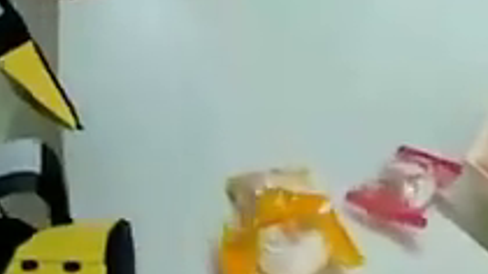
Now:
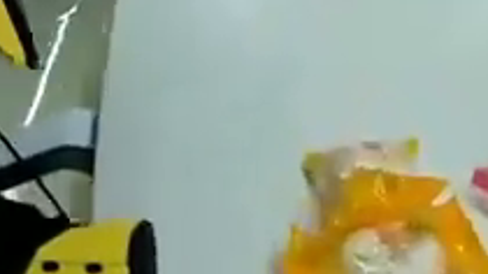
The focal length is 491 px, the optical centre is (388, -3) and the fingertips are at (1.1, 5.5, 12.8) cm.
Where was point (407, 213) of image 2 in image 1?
[300, 216]
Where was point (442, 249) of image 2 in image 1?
[325, 241]
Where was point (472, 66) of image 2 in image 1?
[353, 112]
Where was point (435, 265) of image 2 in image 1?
[320, 251]
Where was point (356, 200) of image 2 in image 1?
[266, 208]
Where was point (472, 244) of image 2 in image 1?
[344, 239]
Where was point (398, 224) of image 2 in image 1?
[294, 223]
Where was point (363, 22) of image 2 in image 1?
[267, 73]
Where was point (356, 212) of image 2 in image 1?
[265, 215]
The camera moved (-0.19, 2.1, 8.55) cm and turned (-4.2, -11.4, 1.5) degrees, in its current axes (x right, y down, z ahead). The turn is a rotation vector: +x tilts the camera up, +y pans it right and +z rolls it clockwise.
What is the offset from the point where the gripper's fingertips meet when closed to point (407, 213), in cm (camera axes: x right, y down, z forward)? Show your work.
In image 1: (300, 216)
Lens distortion: too large to triangulate
Estimated depth ≈ 15.8 cm
Right of the camera ≈ 0.7 cm
Down from the camera ≈ 7.5 cm
Offset = (right, down, depth) - fingertips = (0.7, 7.5, 15.8) - (1.1, 5.5, 12.8) = (-0.4, 2.0, 3.0) cm
If I closed now, would that point be between the fingertips? no
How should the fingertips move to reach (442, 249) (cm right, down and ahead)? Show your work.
In image 1: (325, 241)
Lens distortion: too large to triangulate
Estimated depth ≈ 14.4 cm
Right of the camera ≈ 1.8 cm
Down from the camera ≈ 8.2 cm
Offset = (right, down, depth) - fingertips = (1.8, 8.2, 14.4) - (1.1, 5.5, 12.8) = (0.7, 2.7, 1.6) cm
If I closed now, would that point be between the fingertips? no
